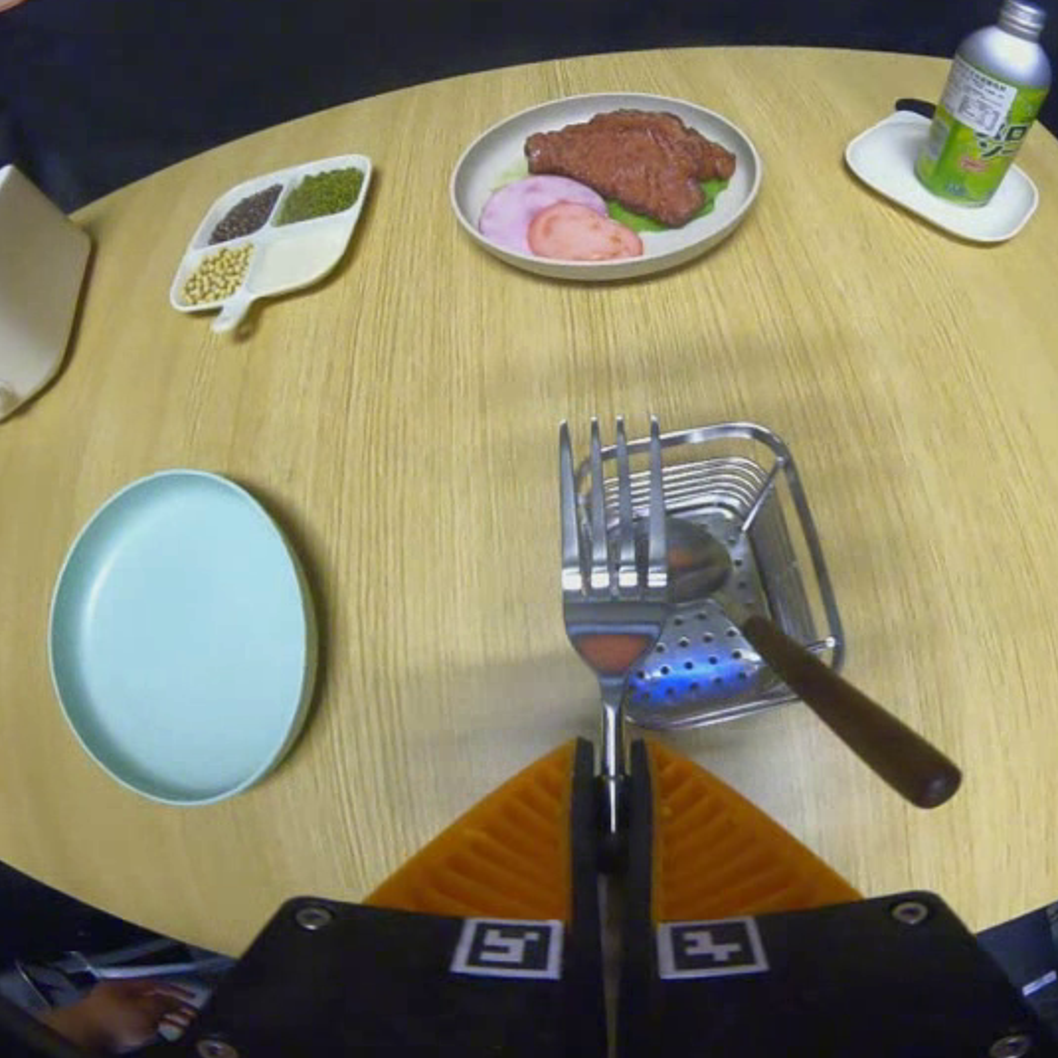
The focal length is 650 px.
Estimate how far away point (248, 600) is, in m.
0.304
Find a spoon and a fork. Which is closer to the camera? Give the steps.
Spoon: pixel (900, 754), depth ≈ 8.8 cm
Fork: pixel (602, 606), depth ≈ 16.0 cm
Depths: 8.8 < 16.0
Closer: spoon
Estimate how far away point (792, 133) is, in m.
0.423
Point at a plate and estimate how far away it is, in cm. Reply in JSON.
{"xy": [178, 596], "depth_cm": 30.9}
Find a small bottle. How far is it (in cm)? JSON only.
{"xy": [997, 88], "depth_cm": 26.3}
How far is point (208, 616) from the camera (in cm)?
30.4
